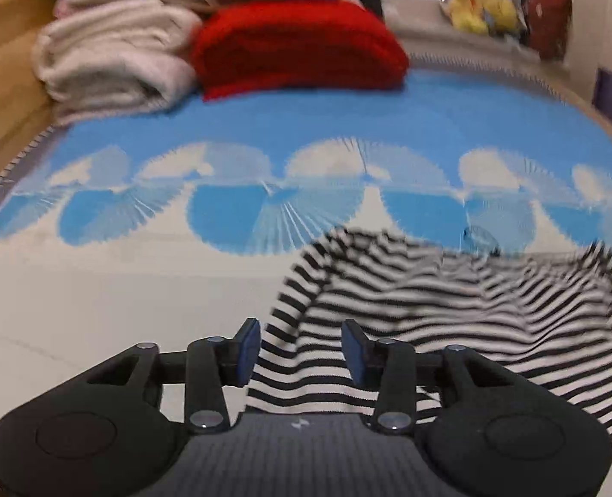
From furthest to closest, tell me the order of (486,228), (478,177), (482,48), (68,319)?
(482,48) → (478,177) → (486,228) → (68,319)

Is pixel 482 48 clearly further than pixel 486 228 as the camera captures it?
Yes

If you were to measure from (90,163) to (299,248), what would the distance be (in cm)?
56.7

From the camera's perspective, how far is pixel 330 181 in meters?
0.494

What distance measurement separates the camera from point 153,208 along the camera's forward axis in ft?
1.539

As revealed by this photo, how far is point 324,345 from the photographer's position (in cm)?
27.6

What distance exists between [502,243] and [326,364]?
30.5 centimetres

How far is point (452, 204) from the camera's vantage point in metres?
0.448

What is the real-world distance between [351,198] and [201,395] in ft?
1.373

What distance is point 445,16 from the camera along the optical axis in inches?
45.68

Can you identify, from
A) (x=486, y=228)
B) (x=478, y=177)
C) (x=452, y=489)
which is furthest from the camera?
(x=478, y=177)

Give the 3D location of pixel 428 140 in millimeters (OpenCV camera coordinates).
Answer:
(249, -219, 589)

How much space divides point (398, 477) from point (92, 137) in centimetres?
95.1

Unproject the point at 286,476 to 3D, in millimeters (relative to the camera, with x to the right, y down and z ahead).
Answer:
(-3, 39, 44)

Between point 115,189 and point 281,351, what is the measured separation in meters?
0.461

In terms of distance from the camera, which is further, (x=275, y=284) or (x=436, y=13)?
(x=436, y=13)

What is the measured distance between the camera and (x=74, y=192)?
0.523 meters

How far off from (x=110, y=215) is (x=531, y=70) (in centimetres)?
161.0

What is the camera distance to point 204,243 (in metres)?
0.409

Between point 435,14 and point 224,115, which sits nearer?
point 224,115

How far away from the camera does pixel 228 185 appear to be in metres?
0.499

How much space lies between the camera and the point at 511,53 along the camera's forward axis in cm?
96.1

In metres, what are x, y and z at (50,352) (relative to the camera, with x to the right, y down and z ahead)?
(-0.318, 0.129, 0.287)
